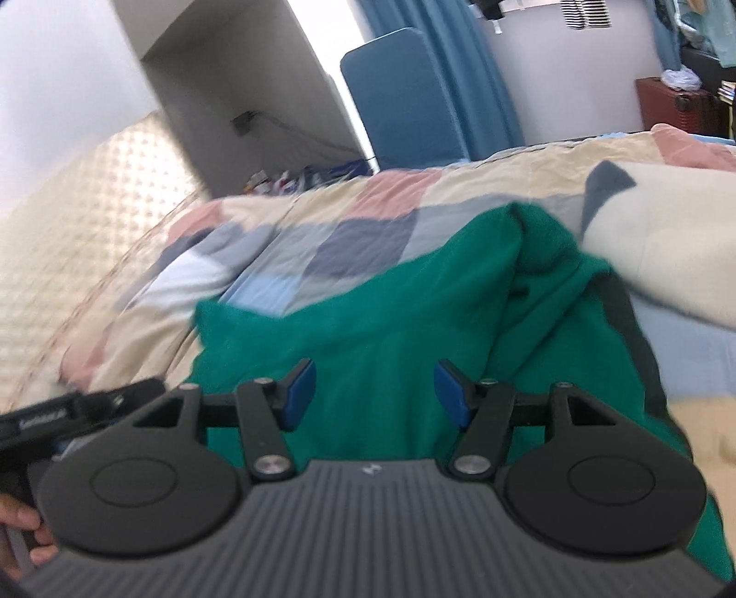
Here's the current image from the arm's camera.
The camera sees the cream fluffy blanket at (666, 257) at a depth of 24.0 centimetres.
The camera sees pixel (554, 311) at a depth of 25.7 centimetres.
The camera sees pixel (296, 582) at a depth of 3.3 centimetres.
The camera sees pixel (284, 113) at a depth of 130.5 centimetres.
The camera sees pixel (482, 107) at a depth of 174.9 centimetres.
